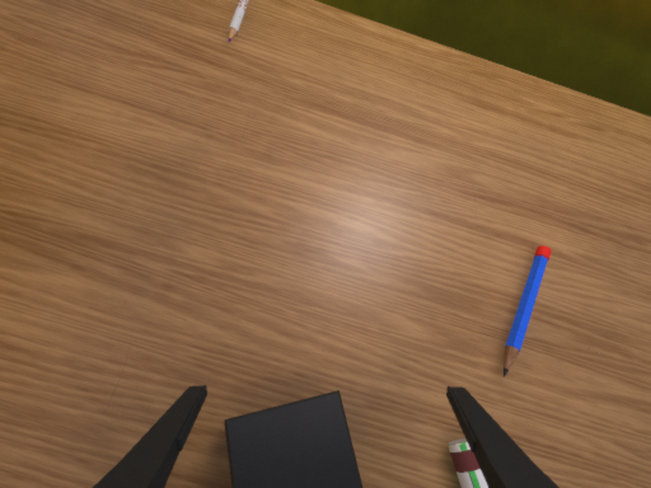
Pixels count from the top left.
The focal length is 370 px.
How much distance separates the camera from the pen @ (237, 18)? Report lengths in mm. 298
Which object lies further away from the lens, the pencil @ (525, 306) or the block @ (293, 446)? pencil
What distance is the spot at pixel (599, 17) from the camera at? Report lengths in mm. 425
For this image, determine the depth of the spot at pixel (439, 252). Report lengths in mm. 241
